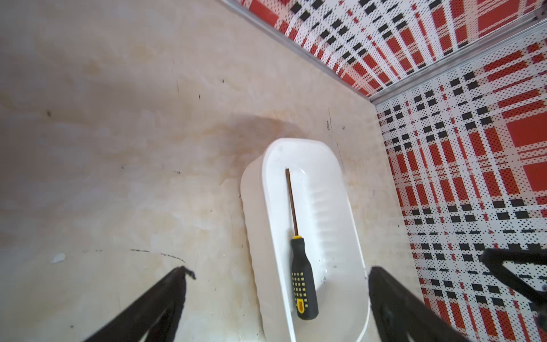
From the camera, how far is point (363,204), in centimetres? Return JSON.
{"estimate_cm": 47.0}

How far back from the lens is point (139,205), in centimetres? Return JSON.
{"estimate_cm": 17.8}

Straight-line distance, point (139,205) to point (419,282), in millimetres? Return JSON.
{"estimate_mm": 838}

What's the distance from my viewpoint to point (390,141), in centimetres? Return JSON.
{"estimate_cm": 73.6}

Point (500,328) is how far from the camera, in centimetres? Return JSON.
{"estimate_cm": 51.3}

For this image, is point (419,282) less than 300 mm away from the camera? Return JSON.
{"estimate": false}

